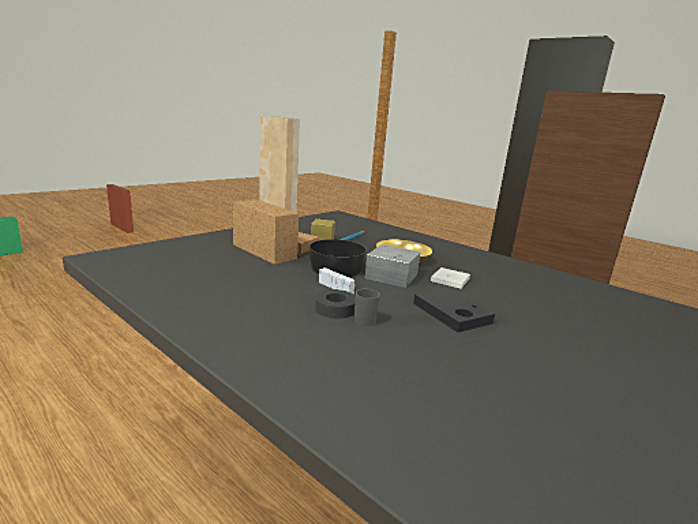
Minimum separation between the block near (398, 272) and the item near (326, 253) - 1.1 centimeters
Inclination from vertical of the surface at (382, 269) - 0°
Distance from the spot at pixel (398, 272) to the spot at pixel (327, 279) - 12.6 centimeters
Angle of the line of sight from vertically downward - 71°
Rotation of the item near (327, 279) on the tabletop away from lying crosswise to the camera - 42°
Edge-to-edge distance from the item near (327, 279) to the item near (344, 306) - 2.4 centimeters
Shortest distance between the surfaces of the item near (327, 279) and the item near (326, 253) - 1.8 centimeters
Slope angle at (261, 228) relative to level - 90°
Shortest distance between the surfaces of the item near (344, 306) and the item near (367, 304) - 0.7 centimeters
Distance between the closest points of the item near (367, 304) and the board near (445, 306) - 9.0 centimeters
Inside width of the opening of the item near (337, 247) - 10.5 centimeters
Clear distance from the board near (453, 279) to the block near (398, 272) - 3.1 centimeters
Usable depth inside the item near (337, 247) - 3.8 centimeters
